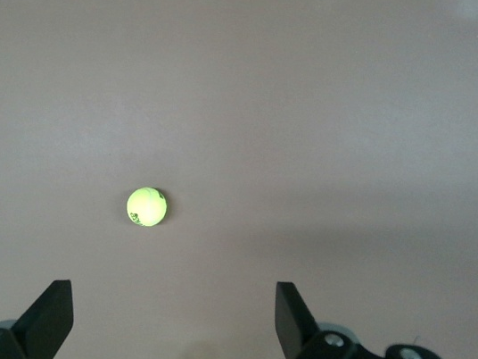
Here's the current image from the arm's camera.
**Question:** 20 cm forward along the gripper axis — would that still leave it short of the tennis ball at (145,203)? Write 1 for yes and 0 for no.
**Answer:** 1

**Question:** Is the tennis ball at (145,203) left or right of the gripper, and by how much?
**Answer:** I'd say 7.4 cm to the left.

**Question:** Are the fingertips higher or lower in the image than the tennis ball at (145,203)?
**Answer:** The fingertips are lower in the image.

